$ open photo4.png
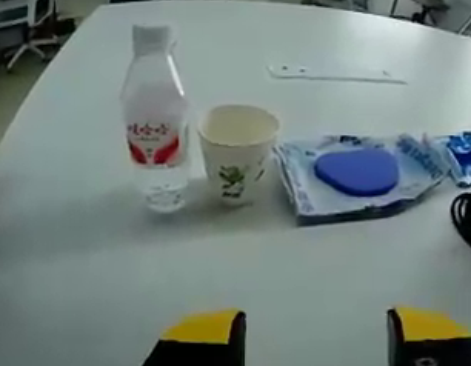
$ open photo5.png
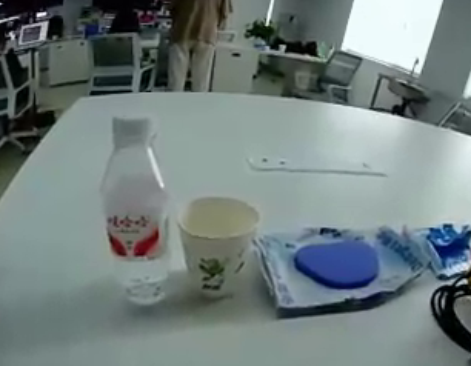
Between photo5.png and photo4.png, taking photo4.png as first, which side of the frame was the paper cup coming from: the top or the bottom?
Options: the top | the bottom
the top
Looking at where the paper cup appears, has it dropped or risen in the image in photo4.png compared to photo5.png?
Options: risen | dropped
risen
